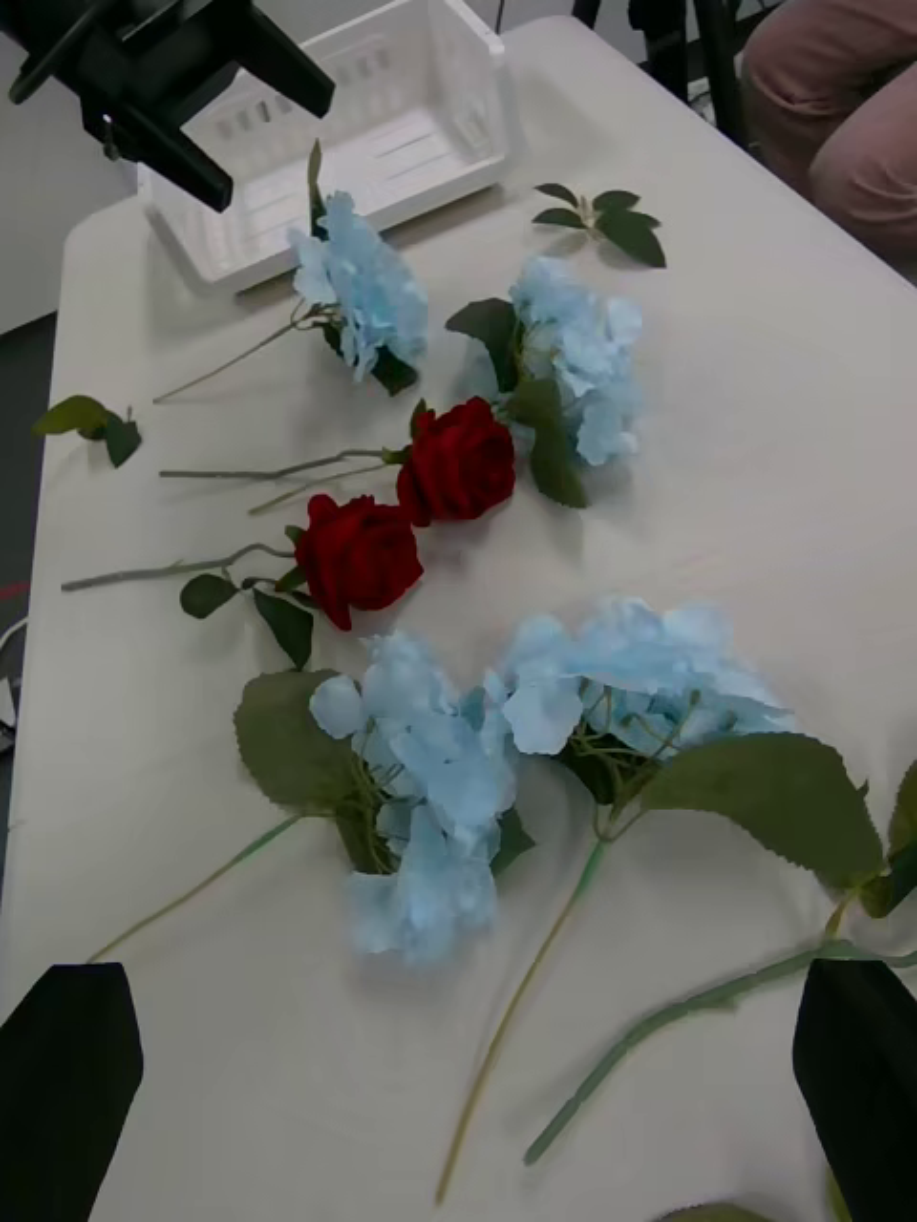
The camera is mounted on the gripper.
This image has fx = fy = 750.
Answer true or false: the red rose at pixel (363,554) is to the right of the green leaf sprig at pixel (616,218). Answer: false
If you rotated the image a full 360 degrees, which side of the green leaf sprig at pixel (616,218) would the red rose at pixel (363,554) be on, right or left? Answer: left
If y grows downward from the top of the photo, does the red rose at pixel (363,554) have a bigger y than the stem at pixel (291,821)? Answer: no
